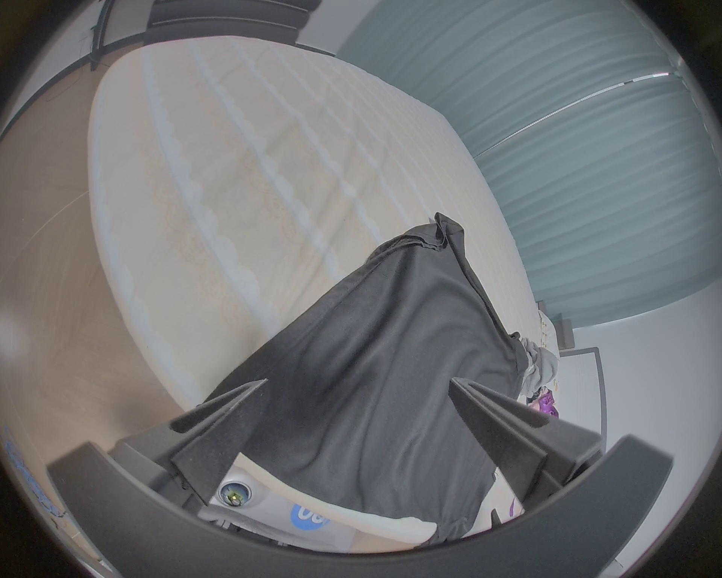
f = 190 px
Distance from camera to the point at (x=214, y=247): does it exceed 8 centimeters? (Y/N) Y
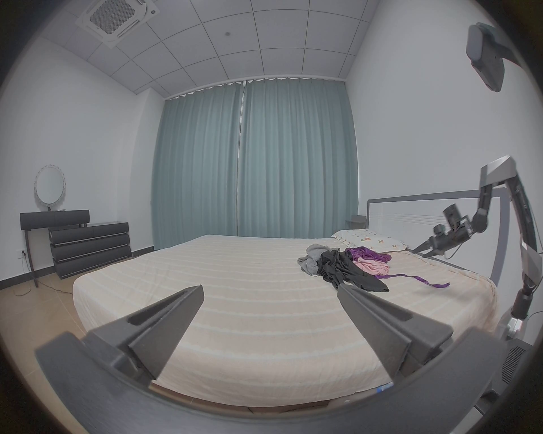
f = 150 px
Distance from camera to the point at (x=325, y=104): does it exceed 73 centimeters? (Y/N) Y
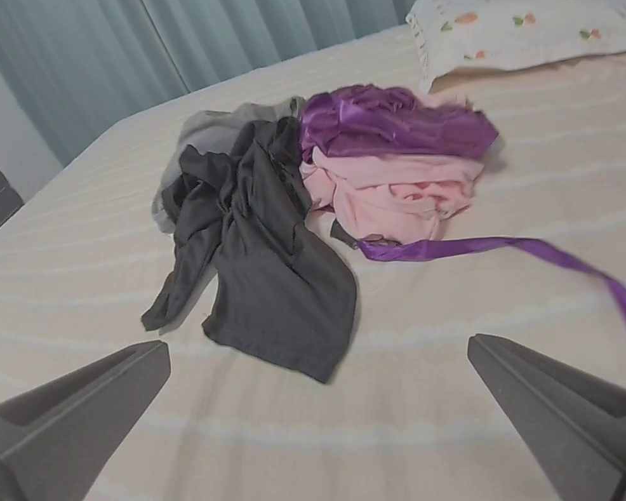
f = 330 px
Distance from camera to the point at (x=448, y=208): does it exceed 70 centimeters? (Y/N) N
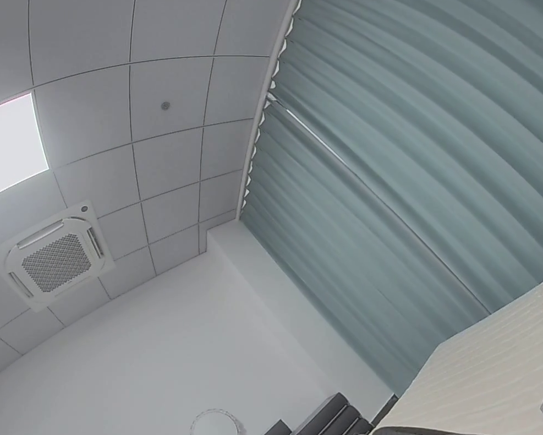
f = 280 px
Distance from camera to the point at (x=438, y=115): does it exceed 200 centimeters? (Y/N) N
